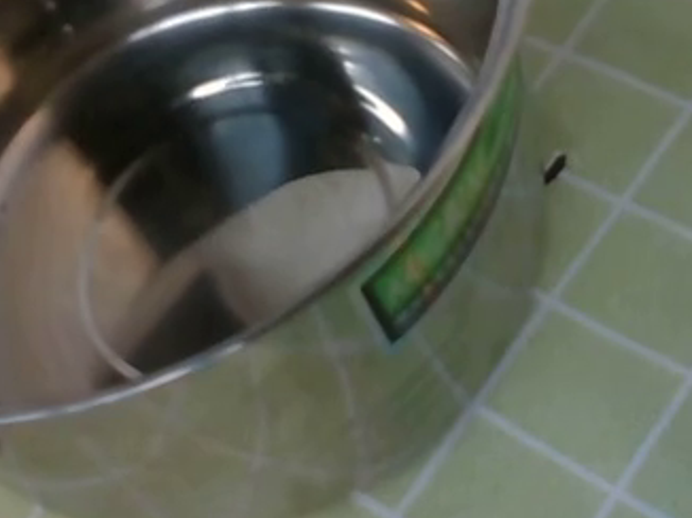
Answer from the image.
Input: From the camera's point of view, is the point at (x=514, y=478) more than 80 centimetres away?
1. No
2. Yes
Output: 1. No
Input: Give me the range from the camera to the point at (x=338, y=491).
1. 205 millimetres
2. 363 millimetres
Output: 2. 363 millimetres
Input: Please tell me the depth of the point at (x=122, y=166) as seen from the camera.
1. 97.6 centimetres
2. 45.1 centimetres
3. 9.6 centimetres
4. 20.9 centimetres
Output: 2. 45.1 centimetres
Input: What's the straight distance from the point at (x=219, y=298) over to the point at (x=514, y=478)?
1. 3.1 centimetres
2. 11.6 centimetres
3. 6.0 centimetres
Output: 2. 11.6 centimetres
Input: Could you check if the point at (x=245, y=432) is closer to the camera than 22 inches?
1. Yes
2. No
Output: 1. Yes
